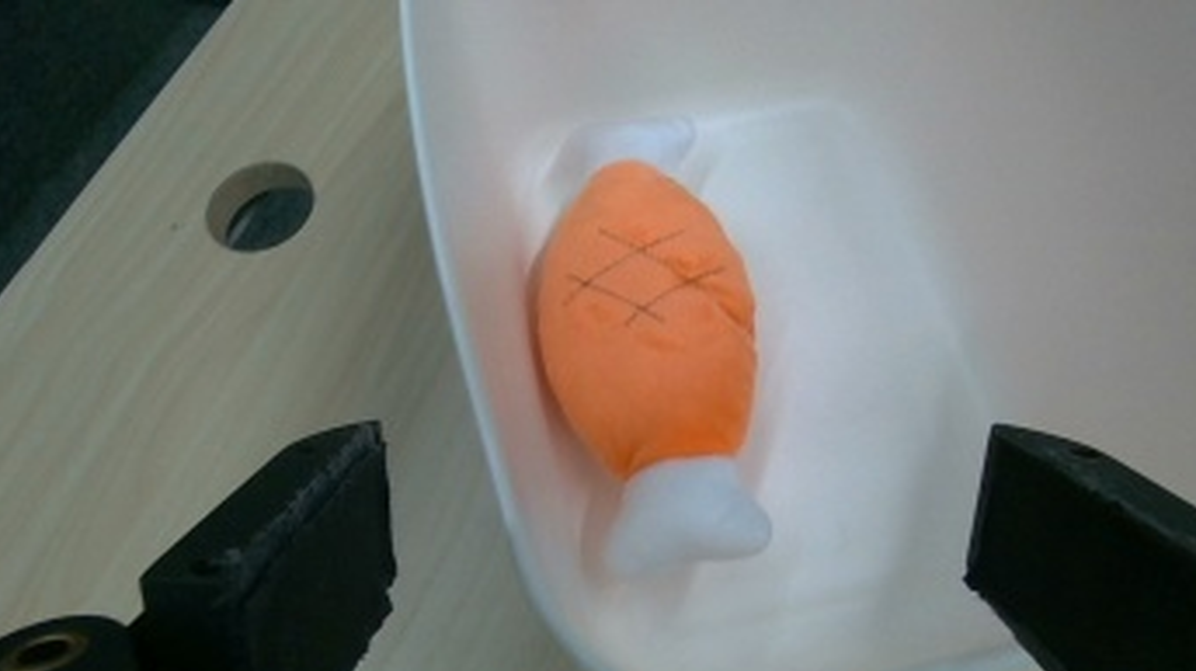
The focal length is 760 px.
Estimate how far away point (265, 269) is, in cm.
32.3
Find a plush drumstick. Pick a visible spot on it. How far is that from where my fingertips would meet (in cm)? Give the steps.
Where the fingertips would meet: pixel (680, 467), depth ≈ 11.4 cm
Plush drumstick: pixel (648, 356), depth ≈ 23.2 cm
Ahead = object depth - fingertip depth = 23.2 - 11.4 = 11.8 cm
Right of the fingertips ≈ 0.0 cm
Down from the fingertips ≈ -2.6 cm
Straight-line distance = √(ahead² + right² + down²) = √(11.8² + 0.0² + (-2.6)²) = 12.1 cm
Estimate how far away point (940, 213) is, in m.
0.291
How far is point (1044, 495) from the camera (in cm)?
8.5
